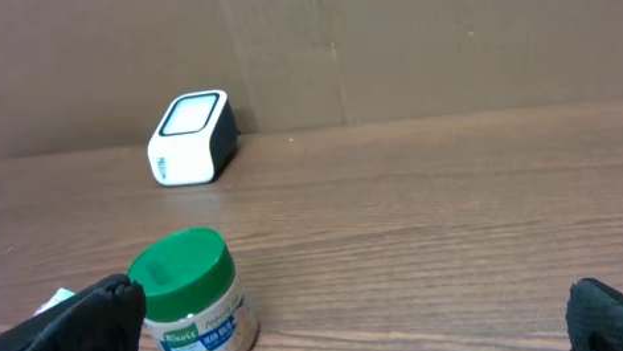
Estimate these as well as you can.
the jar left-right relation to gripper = Left
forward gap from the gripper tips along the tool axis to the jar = 129 millimetres
